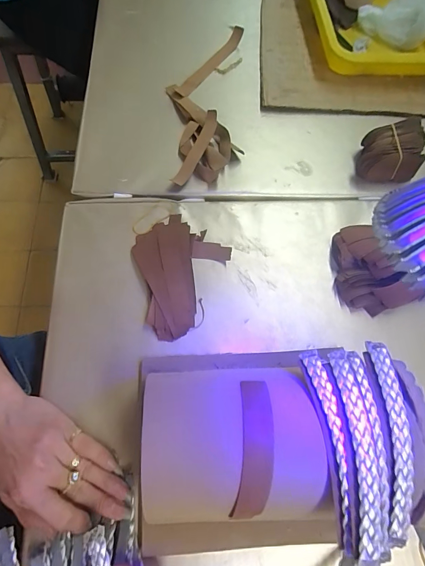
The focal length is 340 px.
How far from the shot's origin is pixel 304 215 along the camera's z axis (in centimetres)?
41.8

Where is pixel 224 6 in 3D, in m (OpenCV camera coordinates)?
(0.018, -0.426, 0.499)

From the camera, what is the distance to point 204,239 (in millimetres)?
388

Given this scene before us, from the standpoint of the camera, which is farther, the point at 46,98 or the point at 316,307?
the point at 46,98

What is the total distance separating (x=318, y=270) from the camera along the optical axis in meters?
0.40

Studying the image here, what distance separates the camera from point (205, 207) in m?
0.41

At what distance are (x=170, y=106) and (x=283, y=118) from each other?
0.522ft

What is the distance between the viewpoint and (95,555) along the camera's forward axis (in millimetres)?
257

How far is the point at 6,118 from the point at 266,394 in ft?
4.77

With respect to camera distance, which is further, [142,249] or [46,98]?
[46,98]

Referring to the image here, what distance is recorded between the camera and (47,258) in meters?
1.07

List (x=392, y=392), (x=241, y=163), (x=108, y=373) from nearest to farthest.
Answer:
(x=392, y=392) → (x=108, y=373) → (x=241, y=163)

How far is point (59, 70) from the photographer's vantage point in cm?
101.5

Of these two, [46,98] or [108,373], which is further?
[46,98]

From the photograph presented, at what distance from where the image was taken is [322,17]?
51.2 centimetres

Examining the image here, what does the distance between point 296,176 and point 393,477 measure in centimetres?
33.7

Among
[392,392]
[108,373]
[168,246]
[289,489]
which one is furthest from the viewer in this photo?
[168,246]

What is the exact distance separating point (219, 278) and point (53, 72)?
3.523 feet

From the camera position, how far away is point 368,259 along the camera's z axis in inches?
14.51

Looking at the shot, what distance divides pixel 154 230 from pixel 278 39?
0.35m

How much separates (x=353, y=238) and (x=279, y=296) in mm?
103

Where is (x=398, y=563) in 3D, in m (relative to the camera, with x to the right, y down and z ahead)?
(0.157, 0.236, 0.312)

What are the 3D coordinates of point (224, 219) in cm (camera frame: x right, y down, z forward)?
(1.4, -7.8, 40.7)
